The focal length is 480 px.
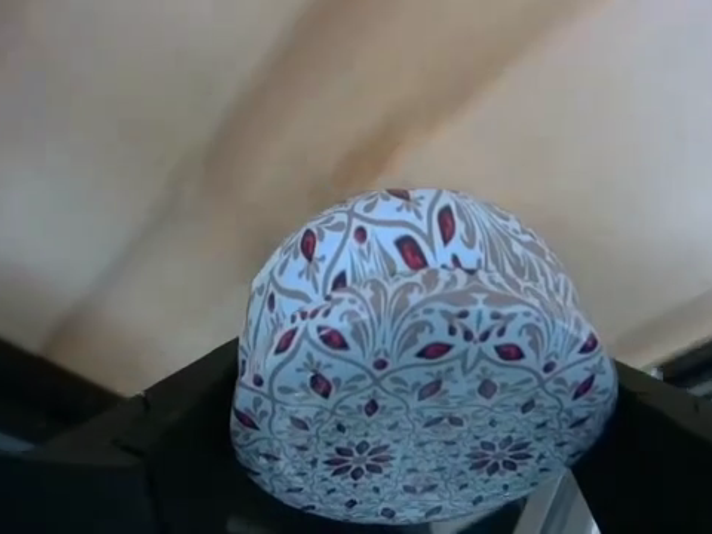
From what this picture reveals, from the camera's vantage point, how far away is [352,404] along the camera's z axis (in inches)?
2.95

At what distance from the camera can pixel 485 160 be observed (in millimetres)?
133

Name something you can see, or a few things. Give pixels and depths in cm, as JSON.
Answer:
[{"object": "squat round pale-blue holder", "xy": [416, 356], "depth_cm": 6.9}]

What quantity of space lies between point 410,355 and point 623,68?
9.9 centimetres

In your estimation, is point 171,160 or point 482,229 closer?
point 482,229

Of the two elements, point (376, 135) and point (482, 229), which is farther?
point (376, 135)

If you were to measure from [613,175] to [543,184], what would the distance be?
2.1 centimetres

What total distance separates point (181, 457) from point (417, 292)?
0.135 feet

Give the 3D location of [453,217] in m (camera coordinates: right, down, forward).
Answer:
(0.015, -0.008, 0.074)

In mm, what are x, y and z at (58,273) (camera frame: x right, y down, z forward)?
(-90, 2, 145)

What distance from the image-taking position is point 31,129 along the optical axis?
4.55 inches

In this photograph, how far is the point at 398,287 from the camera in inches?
2.62

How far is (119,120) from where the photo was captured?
0.382ft

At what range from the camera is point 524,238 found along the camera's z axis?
7.9 cm

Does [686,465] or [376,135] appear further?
[376,135]

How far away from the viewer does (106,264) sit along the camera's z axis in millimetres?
145

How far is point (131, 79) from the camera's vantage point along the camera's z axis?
0.361ft
